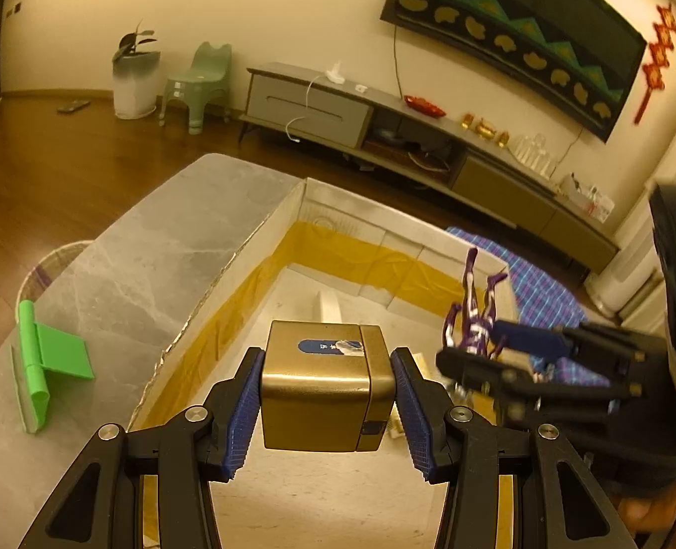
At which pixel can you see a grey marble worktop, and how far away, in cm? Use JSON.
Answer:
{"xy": [130, 269], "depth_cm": 29.2}

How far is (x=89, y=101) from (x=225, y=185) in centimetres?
266.8

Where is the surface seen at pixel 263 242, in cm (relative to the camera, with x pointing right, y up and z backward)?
(-5.7, 2.4, -23.0)

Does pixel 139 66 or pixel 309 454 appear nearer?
pixel 309 454

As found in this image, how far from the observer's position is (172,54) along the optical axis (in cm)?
143.9

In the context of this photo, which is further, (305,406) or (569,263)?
(569,263)

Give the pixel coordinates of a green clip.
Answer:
[44,363]

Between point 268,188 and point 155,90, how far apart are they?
1.87 m

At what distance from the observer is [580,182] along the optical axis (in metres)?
1.42

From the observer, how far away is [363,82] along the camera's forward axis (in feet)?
4.76

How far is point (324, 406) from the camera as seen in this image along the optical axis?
0.10 metres

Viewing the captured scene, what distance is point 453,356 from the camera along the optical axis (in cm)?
14.6

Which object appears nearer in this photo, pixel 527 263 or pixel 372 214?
pixel 372 214

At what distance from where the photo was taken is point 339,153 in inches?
67.12

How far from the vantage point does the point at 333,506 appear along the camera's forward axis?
19.4 cm

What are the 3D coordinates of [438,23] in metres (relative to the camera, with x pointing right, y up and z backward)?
(0.499, 1.207, -1.061)

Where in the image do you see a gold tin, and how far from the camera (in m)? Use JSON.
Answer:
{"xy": [325, 391], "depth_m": 0.104}

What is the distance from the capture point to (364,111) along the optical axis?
4.157ft

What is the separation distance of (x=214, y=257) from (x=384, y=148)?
128.6 centimetres

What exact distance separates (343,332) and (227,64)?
1893 millimetres
